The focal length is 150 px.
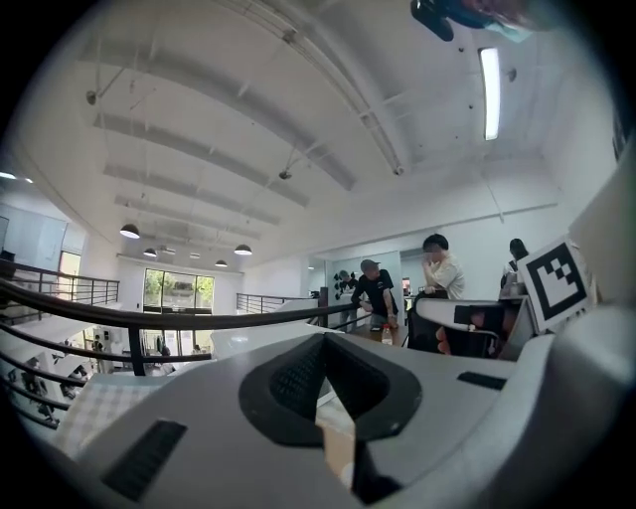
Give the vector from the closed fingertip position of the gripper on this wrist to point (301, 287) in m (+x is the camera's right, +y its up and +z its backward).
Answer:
(-0.568, -0.891, -4.283)

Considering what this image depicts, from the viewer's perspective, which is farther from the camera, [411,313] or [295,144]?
[295,144]

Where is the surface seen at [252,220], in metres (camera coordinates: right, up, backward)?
(-2.255, 1.210, -4.684)

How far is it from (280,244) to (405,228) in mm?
3809

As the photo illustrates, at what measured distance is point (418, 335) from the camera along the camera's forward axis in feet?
3.42

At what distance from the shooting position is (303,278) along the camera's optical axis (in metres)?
4.49

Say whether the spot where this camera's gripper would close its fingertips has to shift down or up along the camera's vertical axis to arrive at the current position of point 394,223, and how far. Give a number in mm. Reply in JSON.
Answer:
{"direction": "up", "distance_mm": 659}

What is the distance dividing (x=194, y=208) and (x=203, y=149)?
2367 mm

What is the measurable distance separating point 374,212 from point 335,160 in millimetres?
1274

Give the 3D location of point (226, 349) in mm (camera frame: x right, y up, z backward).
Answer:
(-246, -244, -316)

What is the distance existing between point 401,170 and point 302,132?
186.6cm

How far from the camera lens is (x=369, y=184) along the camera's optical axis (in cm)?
298.1

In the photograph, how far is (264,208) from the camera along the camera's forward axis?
4.29 m

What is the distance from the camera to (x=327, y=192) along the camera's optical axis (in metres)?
3.72

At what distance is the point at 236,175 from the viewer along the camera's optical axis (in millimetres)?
2916

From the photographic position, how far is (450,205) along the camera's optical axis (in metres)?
1.89

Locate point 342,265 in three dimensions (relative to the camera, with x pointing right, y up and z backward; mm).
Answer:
(794, -349, -5355)

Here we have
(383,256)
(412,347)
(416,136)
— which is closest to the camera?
(412,347)

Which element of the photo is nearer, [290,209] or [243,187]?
[243,187]

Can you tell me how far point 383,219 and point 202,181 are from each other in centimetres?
426.9

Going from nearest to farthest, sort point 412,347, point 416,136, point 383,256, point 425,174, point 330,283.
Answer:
point 412,347 → point 416,136 → point 425,174 → point 383,256 → point 330,283

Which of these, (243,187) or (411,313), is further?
(243,187)

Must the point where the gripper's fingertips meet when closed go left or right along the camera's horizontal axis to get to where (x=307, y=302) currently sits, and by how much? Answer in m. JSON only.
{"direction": "left", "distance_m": 0.303}

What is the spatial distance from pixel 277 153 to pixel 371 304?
308.1 centimetres

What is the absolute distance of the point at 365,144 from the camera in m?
2.18

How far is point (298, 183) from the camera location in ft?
11.06

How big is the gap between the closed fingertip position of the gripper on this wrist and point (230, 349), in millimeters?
376
